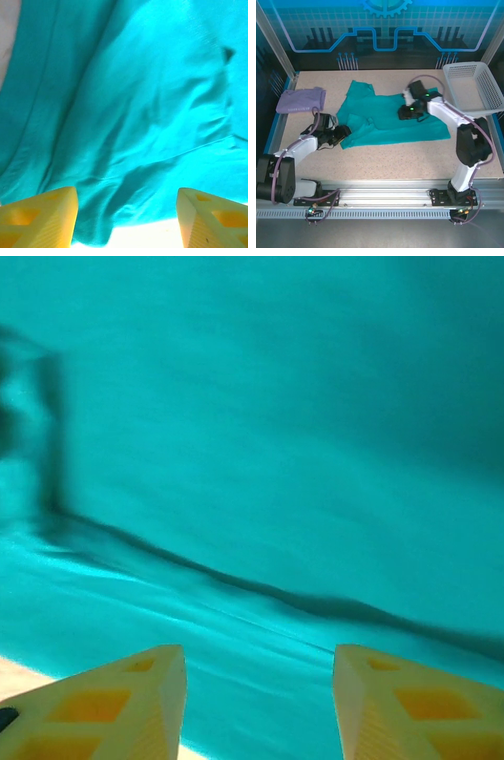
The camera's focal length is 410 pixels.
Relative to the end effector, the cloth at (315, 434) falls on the right.
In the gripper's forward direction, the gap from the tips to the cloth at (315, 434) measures 10 centimetres.
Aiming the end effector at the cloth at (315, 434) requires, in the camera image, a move up.
